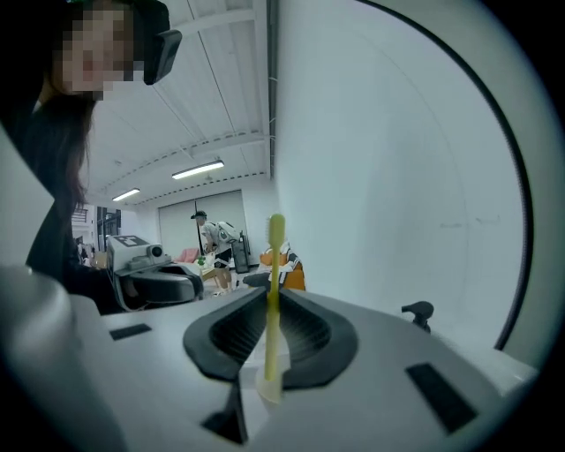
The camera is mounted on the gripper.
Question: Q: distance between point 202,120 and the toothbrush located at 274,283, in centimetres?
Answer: 236.7 centimetres

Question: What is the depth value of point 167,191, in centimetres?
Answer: 329.7 centimetres

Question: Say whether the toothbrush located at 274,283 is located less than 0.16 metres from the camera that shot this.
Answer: yes

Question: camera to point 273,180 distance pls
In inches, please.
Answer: 150.5 inches

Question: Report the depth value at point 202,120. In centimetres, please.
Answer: 150.3 centimetres

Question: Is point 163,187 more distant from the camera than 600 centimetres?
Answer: no

